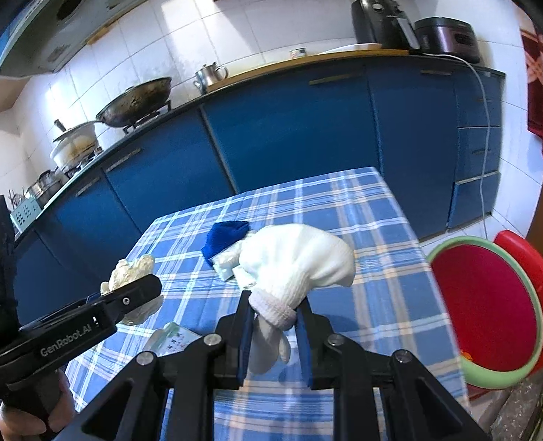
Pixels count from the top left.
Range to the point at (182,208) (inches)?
26.8 in.

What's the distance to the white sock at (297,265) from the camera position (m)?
0.108 m.

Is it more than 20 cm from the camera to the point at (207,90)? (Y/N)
Y.

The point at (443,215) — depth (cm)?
79.0 cm.

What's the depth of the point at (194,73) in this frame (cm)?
86.3 cm.

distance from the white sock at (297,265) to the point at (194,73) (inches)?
43.9 in.

